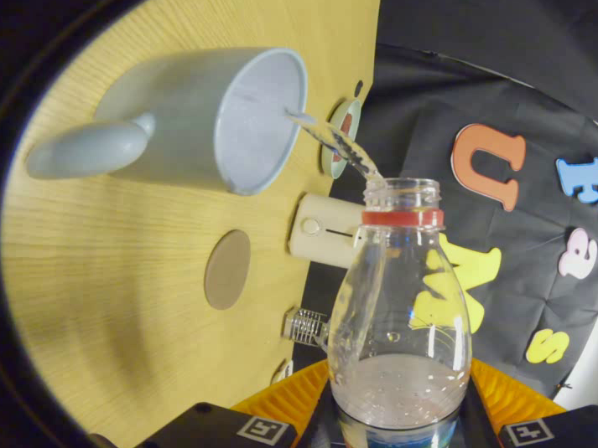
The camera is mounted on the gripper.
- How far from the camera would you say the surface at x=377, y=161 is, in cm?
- roughly 80.5 centimetres
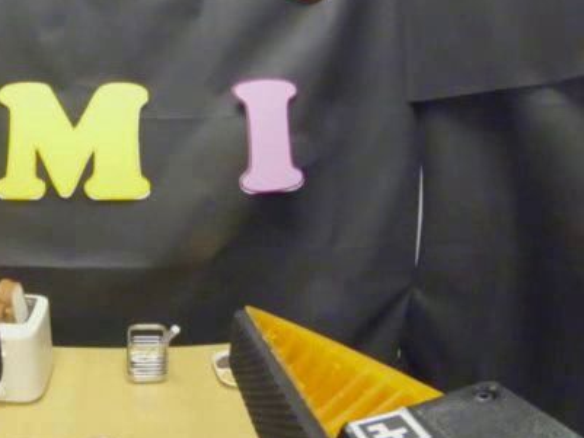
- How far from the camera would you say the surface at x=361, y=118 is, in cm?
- roughly 123.9 centimetres
